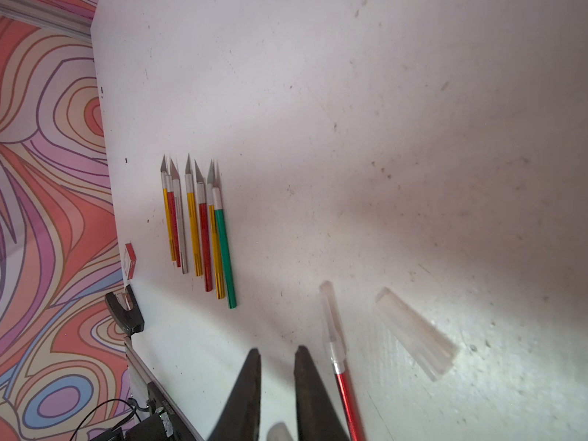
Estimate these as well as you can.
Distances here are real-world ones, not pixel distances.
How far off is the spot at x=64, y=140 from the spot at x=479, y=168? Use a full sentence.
Measured point to point, the spot at x=479, y=168 and the spot at x=64, y=140 are 76.3 centimetres apart.
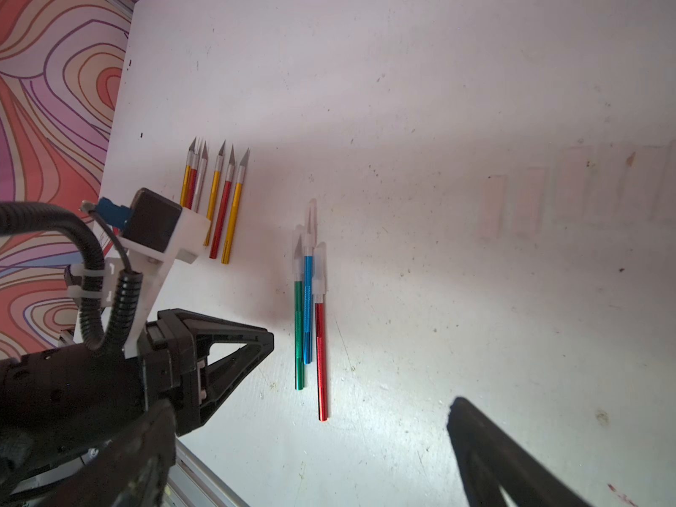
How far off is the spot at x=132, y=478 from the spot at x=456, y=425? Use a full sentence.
Measured point to point, the spot at x=456, y=425 and the spot at x=132, y=478 are 9.5 centimetres apart.
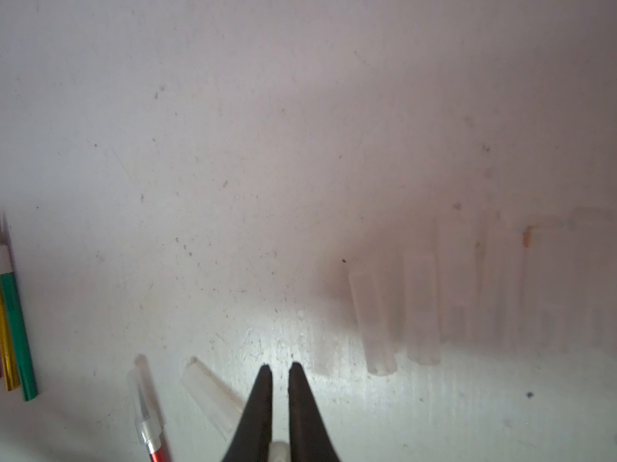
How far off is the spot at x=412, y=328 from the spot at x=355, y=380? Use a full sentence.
Measured point to point, the spot at x=355, y=380 and the spot at x=412, y=328 are 3.7 centimetres apart.
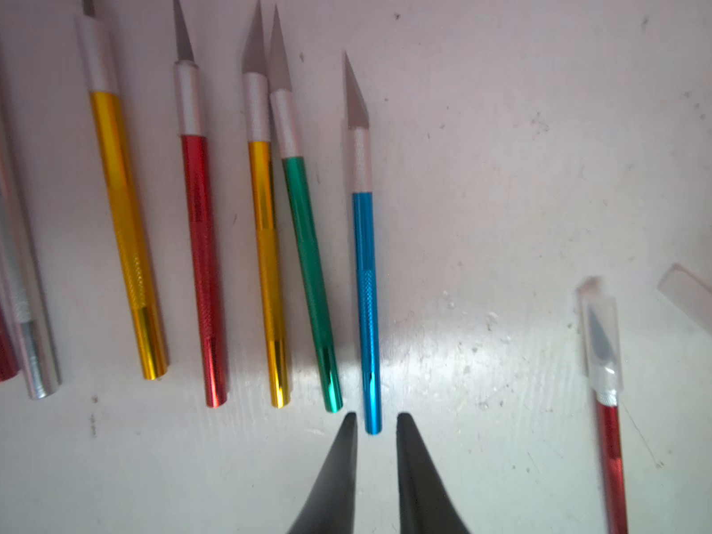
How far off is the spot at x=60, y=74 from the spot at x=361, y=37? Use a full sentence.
Measured point to point, the spot at x=361, y=37 and the spot at x=60, y=74 are 9.7 centimetres apart.
